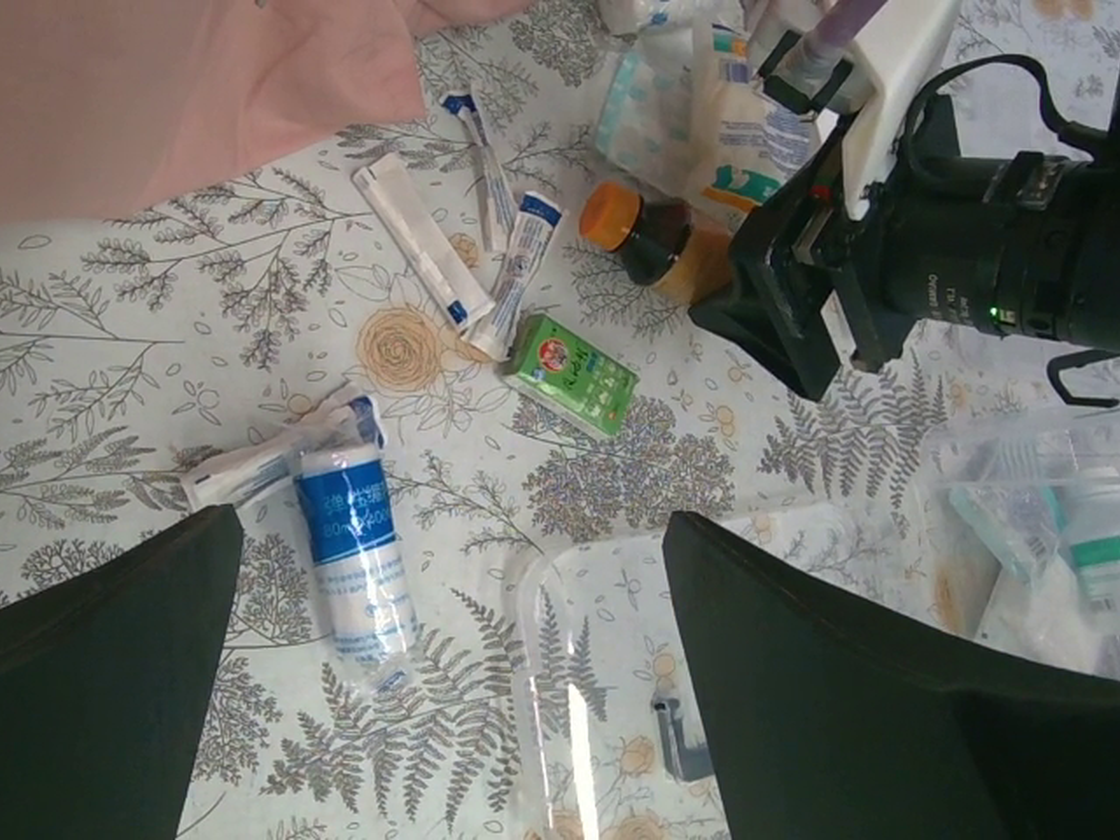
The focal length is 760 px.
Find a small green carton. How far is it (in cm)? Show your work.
Position in the image: (557, 371)
Opposite edges: (517, 344), (626, 411)
Size in pixels = √((626 - 517)² + (411 - 344)²) = 128 px
True size ≈ 6.0 cm
Depth = focal length × true size / size in pixels = 760 × 6.0 / 128 = 35.6 cm
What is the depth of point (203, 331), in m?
0.307
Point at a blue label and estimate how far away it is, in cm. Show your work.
Position in the image: (345, 494)
Opposite edges: (338, 471), (356, 553)
Size in pixels = √((356 - 338)² + (553 - 471)²) = 84 px
True size ≈ 3.2 cm
Depth = focal length × true size / size in pixels = 760 × 3.2 / 84 = 29.0 cm
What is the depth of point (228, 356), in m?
0.310
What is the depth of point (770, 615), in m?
0.100
